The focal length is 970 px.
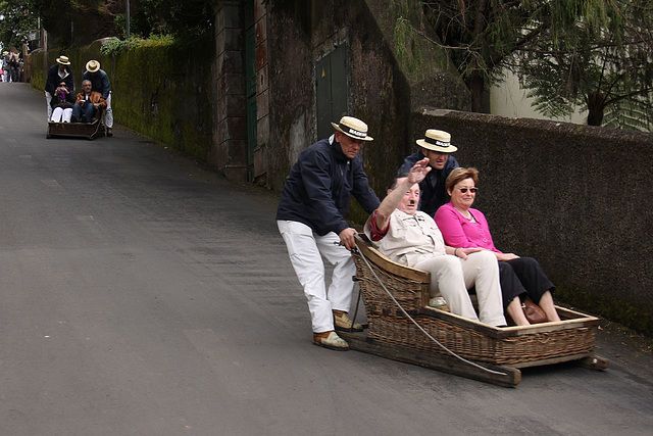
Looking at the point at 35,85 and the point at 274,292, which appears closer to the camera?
the point at 274,292

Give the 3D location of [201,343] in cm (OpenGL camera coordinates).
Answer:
(-90, -90, -702)

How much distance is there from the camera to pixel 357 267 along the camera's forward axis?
7.16 meters

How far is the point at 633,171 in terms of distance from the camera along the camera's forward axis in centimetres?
781

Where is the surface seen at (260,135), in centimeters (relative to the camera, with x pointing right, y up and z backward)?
(-114, 143, -1684)

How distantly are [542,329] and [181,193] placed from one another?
9584 mm

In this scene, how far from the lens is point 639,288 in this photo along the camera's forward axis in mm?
7766

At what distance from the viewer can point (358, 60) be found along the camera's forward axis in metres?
12.5

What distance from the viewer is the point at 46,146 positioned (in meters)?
20.3

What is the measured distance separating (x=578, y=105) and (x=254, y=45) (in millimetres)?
7871

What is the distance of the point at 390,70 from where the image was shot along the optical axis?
1164cm

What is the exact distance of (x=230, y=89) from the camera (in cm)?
1777

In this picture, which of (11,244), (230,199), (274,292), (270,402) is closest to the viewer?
(270,402)

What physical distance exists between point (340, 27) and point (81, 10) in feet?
66.3

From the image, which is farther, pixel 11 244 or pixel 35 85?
pixel 35 85

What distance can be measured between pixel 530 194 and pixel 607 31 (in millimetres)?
1812

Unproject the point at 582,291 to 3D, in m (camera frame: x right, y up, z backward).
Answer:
(2.22, -0.64, -8.45)

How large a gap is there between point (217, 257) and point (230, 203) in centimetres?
420

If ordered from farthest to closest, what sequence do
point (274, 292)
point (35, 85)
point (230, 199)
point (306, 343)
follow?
point (35, 85) → point (230, 199) → point (274, 292) → point (306, 343)

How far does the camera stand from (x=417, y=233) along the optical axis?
7.09 metres

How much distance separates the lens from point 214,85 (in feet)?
61.5

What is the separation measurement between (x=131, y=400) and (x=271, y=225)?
7133mm

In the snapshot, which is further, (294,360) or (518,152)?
(518,152)
